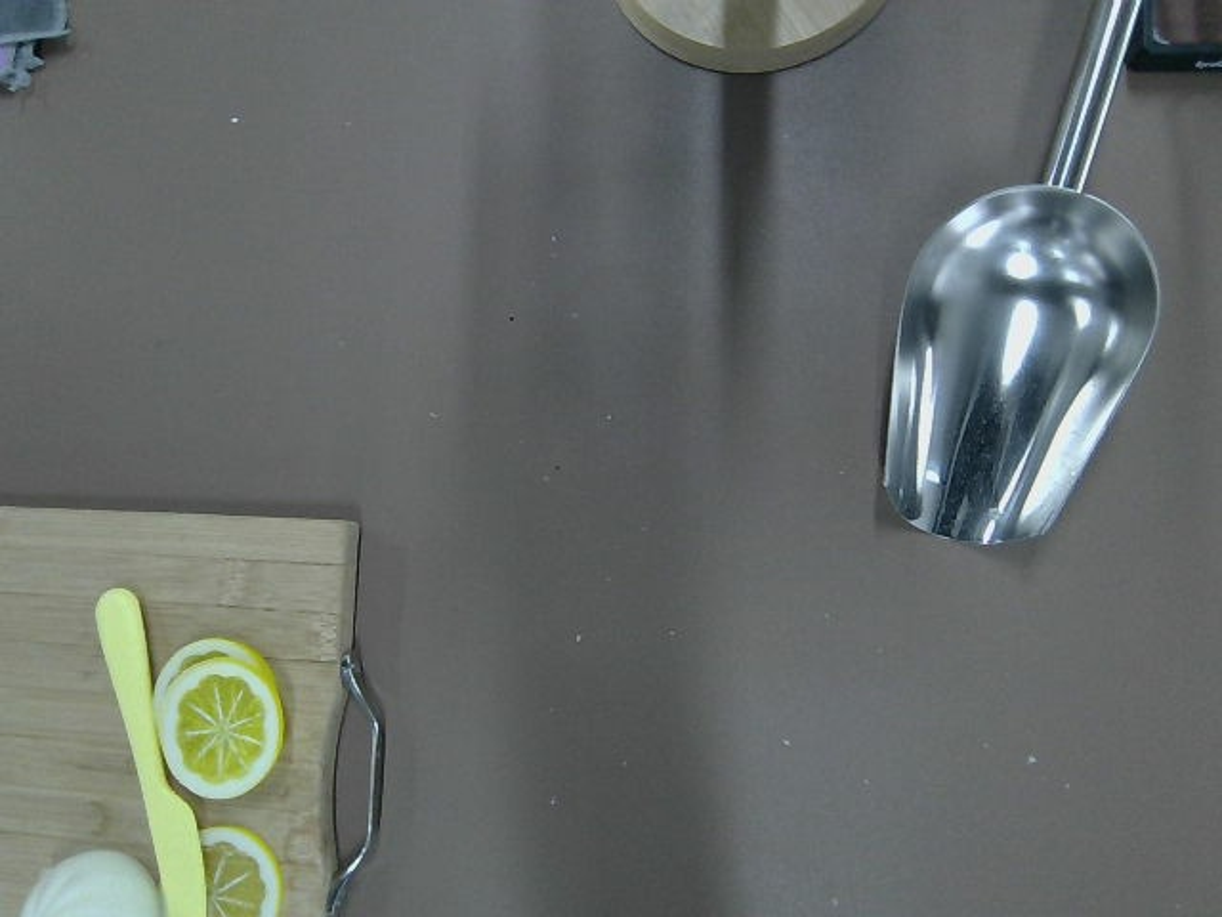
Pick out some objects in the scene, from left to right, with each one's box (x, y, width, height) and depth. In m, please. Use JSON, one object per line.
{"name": "wooden cutting board", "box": [0, 508, 359, 409], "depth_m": 0.408}
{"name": "gray cloth", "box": [0, 42, 44, 50], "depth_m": 0.466}
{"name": "yellow plastic knife", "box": [95, 588, 111, 329], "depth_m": 0.410}
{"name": "lemon slice", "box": [153, 636, 124, 73], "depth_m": 0.402}
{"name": "lemon slice", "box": [157, 657, 126, 142], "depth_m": 0.389}
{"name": "lemon slice", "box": [200, 827, 83, 90], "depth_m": 0.391}
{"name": "metal scoop", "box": [884, 0, 275, 544], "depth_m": 0.360}

